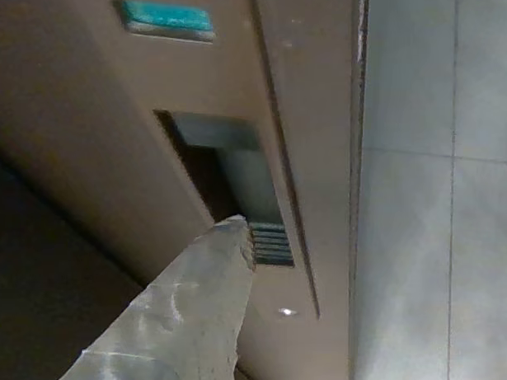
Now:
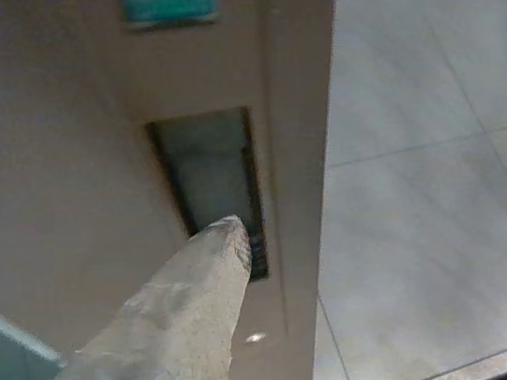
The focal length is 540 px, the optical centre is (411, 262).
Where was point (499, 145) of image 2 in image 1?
out of view
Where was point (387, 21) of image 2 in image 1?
out of view
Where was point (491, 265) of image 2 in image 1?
out of view
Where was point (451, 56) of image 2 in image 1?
out of view
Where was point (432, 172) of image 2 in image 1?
out of view
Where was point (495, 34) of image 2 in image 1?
out of view
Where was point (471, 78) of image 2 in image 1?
out of view
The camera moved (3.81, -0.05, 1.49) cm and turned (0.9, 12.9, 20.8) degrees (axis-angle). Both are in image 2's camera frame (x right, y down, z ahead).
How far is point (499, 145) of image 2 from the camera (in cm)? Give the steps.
In image 1: out of view, so can't triangulate
Depth by eye: about 155.5 cm
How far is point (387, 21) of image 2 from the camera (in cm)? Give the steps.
In image 1: out of view, so can't triangulate
Depth by eye: about 167.3 cm
